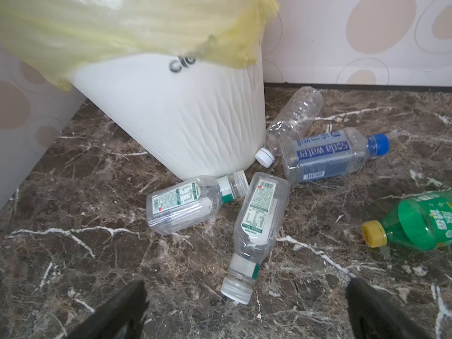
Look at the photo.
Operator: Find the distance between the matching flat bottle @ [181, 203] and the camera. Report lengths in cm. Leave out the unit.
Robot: 31.3
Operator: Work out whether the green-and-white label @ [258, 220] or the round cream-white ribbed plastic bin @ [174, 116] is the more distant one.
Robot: green-and-white label
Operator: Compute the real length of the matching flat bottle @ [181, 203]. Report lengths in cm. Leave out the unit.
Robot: 15.8
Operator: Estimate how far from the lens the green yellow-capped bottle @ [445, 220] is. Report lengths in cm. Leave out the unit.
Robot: 23.7
